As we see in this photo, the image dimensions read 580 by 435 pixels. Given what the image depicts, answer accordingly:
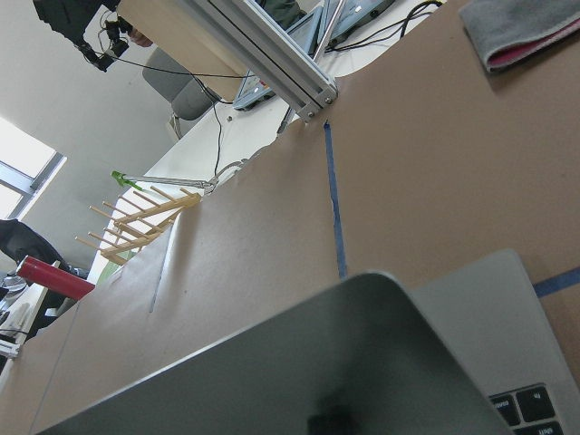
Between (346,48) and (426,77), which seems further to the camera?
(346,48)

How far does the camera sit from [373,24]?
86.2 cm

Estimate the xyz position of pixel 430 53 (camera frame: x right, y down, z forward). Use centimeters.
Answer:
(16.4, -19.2, 49.4)

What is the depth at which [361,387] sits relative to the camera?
0.463 ft

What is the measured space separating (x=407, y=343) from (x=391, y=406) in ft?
0.080

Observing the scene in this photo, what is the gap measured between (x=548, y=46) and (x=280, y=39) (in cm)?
30.4

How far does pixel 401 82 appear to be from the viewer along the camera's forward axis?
0.507 metres

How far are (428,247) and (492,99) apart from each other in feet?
0.512

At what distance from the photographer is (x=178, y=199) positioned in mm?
1086

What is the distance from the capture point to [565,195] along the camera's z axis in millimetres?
293

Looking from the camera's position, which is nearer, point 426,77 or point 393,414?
point 393,414

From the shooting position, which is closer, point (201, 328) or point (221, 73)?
point (201, 328)

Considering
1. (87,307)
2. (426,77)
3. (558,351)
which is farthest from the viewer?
(87,307)

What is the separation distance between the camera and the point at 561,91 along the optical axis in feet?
1.108

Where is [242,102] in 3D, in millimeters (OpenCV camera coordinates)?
(-131, -304, 1124)

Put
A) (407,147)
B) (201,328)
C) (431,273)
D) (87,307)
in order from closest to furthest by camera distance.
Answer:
1. (431,273)
2. (407,147)
3. (201,328)
4. (87,307)

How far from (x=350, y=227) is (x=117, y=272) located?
0.678 metres

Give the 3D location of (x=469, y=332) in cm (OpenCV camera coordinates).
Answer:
(12.1, 7.9, 28.4)

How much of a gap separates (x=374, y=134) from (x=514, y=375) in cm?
31.1

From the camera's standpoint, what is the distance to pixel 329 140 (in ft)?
1.844

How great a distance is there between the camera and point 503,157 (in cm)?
34.7

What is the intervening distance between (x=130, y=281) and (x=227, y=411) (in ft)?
2.447

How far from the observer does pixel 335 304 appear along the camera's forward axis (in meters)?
0.134
